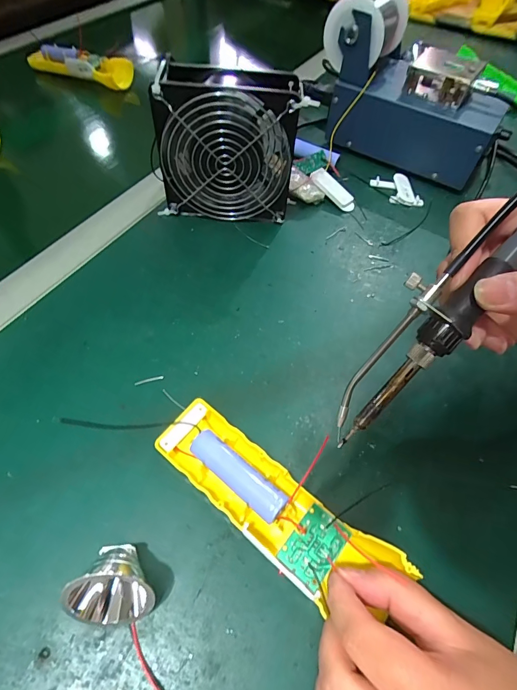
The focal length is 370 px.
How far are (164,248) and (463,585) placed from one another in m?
0.345

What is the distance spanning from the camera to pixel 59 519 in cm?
22.6

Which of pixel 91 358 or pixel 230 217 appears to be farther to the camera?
pixel 230 217

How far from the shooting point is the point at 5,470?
9.40 inches

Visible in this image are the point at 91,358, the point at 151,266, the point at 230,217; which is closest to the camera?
the point at 91,358

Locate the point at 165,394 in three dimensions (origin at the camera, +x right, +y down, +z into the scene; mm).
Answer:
(-69, 37, 274)

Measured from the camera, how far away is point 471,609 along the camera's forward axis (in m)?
0.212

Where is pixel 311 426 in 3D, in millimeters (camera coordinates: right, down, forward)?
(38, 59, 268)

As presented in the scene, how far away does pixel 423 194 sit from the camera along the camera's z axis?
0.415 m

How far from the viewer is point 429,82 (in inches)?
16.02

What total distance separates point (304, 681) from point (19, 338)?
0.965ft

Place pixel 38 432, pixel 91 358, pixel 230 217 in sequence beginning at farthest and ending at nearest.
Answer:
pixel 230 217, pixel 91 358, pixel 38 432

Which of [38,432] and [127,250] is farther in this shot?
[127,250]

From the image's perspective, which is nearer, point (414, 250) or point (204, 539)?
point (204, 539)

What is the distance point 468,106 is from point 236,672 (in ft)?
1.704

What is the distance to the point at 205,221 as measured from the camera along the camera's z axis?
0.378m

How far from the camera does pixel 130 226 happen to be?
0.369 meters

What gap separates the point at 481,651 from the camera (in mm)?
162

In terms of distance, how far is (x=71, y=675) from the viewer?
18.7 centimetres

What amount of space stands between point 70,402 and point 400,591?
23.5 centimetres

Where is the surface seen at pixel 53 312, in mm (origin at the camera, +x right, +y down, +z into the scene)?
(-169, -27, 305)

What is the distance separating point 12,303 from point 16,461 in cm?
13.5

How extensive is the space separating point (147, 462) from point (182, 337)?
102mm
